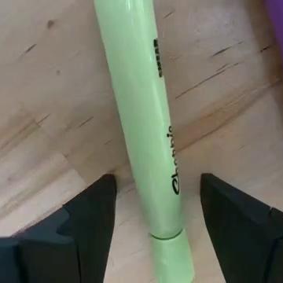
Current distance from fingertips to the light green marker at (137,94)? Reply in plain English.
The light green marker at (137,94) is 2.0 in away.
